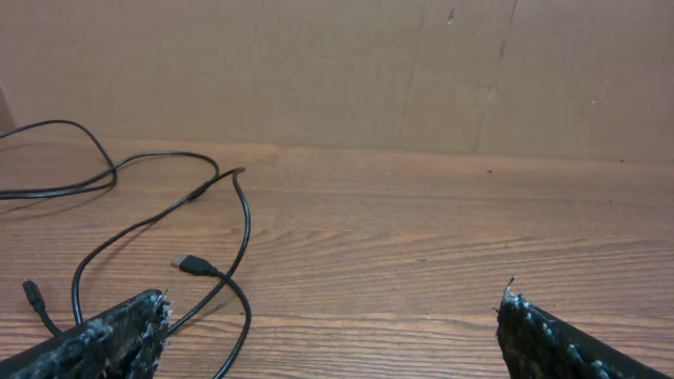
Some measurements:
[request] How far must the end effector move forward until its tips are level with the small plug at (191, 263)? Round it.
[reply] 8 in
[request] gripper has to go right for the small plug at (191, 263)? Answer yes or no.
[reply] No
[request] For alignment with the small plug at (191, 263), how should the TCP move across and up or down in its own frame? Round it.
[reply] Left by 6 in, down by 5 in
